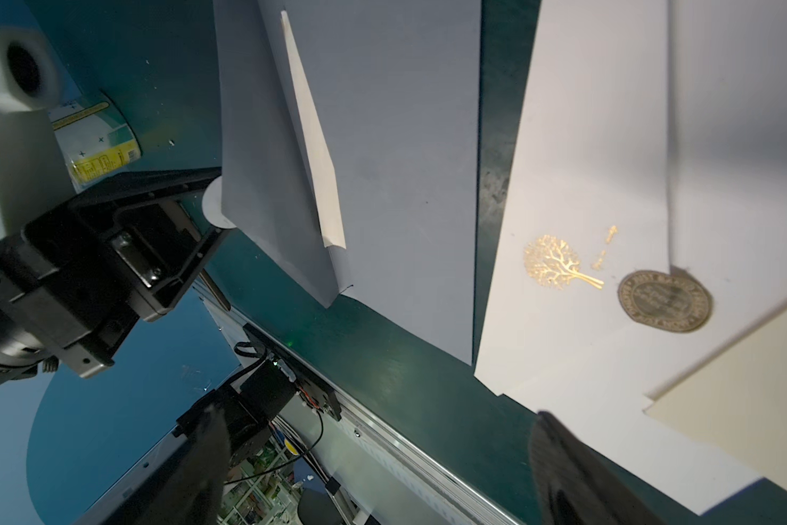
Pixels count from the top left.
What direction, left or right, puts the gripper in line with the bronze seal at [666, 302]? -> Right.
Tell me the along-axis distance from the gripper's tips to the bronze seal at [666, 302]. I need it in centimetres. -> Around 3.7 centimetres.
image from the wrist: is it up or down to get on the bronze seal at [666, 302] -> Up.
